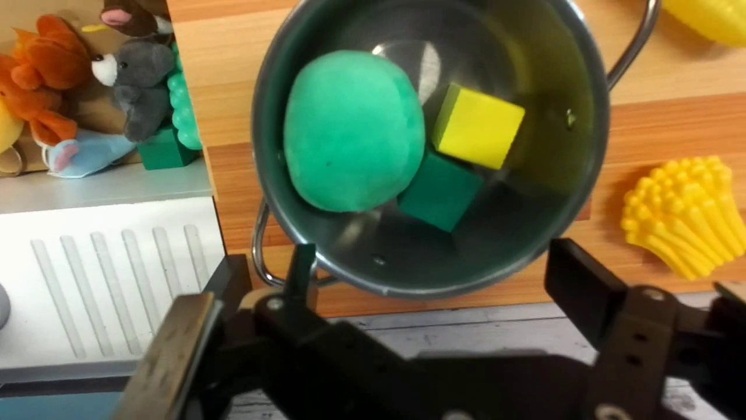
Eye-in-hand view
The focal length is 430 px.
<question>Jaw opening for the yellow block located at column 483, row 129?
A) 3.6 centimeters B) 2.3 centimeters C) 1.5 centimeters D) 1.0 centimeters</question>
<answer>A)</answer>
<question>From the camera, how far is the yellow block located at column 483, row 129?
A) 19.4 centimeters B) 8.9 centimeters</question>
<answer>A)</answer>
